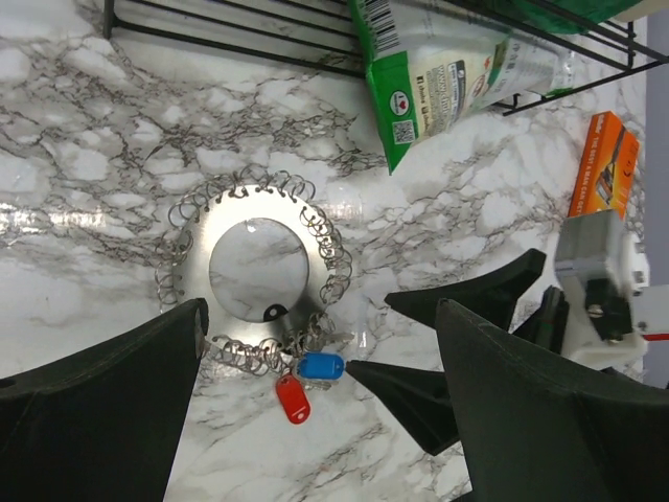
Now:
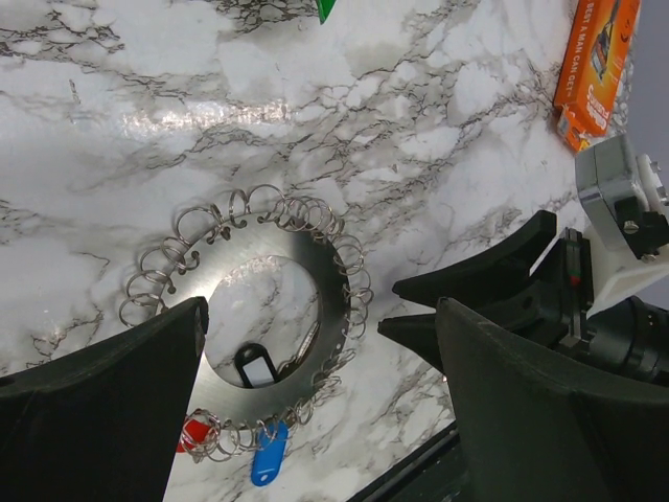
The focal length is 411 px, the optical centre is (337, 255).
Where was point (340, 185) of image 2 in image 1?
[395, 273]
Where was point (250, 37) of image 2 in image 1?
[345, 179]
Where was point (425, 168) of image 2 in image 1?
[458, 266]
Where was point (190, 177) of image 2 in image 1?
[302, 260]
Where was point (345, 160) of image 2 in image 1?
[399, 256]
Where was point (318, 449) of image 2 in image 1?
[365, 476]
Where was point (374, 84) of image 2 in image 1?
[422, 206]
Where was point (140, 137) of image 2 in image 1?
[278, 235]
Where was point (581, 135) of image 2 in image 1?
hidden
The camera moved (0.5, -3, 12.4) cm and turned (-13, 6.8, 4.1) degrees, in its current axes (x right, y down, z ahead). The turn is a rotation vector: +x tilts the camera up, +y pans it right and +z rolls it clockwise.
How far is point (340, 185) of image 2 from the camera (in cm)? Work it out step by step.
Match in image 1: (395, 273)
Lens distortion: small
Without the rotation = (395, 273) rotated by (13, -6.8, -4.1) degrees = (344, 177)
Disparity in y = 177 − 185 = -8 px, too small to triangulate
Depth by eye ≈ 28.7 cm
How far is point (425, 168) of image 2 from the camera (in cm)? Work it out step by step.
Match in image 1: (458, 266)
Lens distortion: small
Without the rotation = (458, 266) rotated by (13, -6.8, -4.1) degrees = (406, 166)
Disparity in x = 406 − 425 = -19 px
Pixels from centre = 406 − 337 = 69 px
Depth = (focal length × move right − pixels from centre × move ahead) / disparity = (411 × 0.5 − 69 × 12.4) / (-19) = (205.5 − 855.6) / (-19) = -650.1 / (-19) = 34.2 cm
